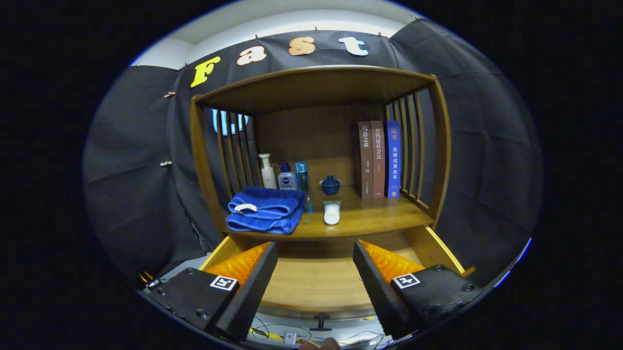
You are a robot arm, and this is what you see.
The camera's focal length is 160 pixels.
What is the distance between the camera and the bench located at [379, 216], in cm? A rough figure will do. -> approximately 37 centimetres
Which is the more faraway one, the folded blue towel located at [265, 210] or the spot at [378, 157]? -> the spot at [378, 157]
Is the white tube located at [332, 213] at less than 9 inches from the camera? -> no
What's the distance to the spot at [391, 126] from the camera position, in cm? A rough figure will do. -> approximately 41 centimetres
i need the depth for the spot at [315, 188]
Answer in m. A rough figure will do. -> approximately 0.63 metres
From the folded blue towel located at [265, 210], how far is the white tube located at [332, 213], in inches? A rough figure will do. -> approximately 6 inches
